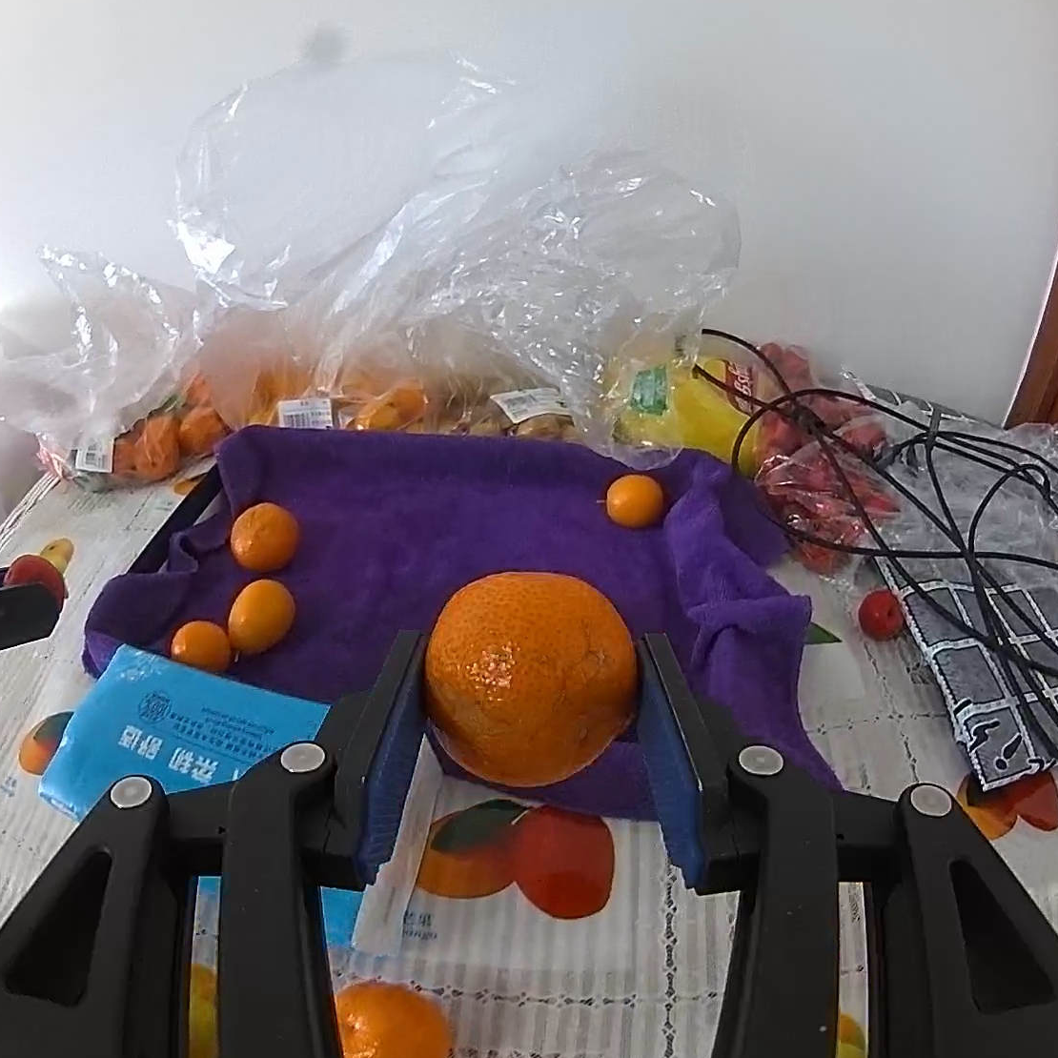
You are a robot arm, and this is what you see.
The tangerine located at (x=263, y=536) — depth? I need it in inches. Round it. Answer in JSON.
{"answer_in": 12}
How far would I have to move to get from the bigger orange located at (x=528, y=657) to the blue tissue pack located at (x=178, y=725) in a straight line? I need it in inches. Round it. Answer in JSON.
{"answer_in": 7}
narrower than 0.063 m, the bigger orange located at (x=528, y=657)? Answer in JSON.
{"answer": true}
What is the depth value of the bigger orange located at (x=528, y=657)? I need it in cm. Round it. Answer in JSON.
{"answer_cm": 10}
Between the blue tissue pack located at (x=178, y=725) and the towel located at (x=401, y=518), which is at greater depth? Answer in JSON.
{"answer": "towel"}
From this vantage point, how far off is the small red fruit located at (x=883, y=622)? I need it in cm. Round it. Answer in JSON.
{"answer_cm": 27}
